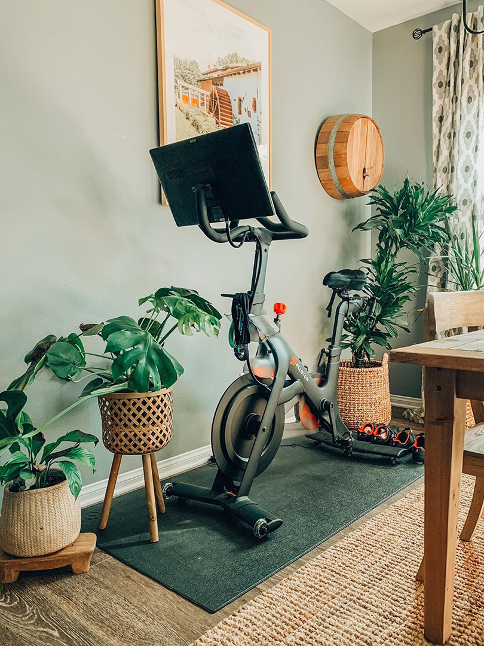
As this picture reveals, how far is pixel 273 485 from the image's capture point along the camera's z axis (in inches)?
90.4

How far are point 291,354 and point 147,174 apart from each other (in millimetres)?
1022

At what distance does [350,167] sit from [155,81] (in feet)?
4.52

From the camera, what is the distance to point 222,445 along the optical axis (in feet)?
6.79

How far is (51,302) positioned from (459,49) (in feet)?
9.43

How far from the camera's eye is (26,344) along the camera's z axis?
196cm

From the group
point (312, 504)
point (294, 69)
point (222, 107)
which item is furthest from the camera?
point (294, 69)

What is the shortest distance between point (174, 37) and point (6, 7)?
770mm

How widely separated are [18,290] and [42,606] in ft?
3.44

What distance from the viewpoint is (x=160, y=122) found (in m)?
2.37

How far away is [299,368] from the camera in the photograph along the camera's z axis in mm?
2445

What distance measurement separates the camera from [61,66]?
2033mm

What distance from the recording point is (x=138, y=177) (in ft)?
7.63

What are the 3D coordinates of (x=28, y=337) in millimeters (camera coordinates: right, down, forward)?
(-794, 52, 1972)

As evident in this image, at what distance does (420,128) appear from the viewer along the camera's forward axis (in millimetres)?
3559

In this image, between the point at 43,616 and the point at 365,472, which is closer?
the point at 43,616

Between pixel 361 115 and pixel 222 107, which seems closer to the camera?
pixel 222 107

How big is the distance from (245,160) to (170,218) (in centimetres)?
79

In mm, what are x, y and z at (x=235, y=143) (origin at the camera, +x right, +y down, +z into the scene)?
(-21, -593, 1751)

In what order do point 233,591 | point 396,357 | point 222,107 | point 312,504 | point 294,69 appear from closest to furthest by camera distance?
1. point 396,357
2. point 233,591
3. point 312,504
4. point 222,107
5. point 294,69

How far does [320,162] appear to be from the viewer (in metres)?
3.29

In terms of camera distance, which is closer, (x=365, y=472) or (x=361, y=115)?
(x=365, y=472)

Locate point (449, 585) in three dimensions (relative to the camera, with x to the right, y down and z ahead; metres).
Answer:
(0.51, 0.65, 1.31)
